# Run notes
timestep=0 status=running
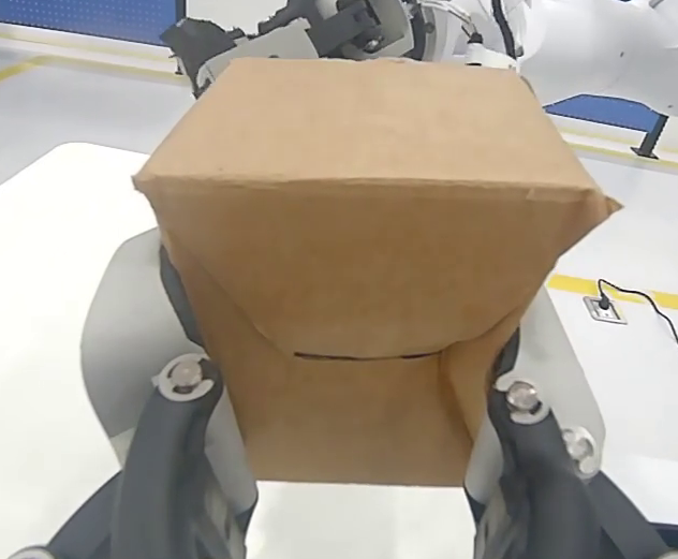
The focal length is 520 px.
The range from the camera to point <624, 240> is 211 centimetres.
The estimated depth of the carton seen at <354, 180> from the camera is 8 centimetres.
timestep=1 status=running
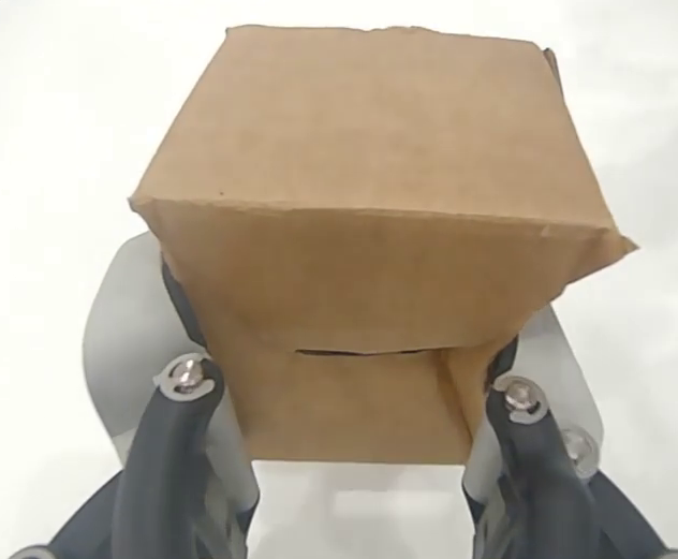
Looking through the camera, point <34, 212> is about 27 centimetres away.
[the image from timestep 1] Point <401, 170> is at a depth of 9 centimetres.
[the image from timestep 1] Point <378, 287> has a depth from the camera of 9 centimetres.
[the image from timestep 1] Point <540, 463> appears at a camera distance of 8 centimetres.
